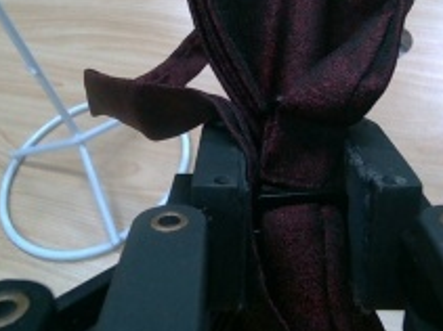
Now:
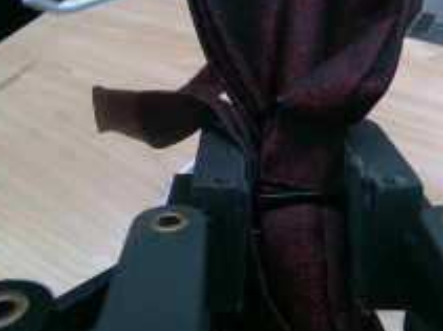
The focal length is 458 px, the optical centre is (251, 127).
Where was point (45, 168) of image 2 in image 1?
out of view
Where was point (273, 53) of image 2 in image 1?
moved
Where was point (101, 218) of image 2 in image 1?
out of view
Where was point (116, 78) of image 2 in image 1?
out of view
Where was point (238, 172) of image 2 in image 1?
on the gripper
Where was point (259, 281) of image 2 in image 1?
on the gripper
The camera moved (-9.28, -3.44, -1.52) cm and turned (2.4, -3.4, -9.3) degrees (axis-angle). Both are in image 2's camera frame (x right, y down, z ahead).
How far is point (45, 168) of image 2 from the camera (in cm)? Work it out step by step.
Match in image 1: out of view, so can't triangulate
Estimated depth ≈ 39.0 cm
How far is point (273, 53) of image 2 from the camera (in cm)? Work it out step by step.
Match in image 1: it moved, so can't triangulate
Estimated depth ≈ 9.4 cm
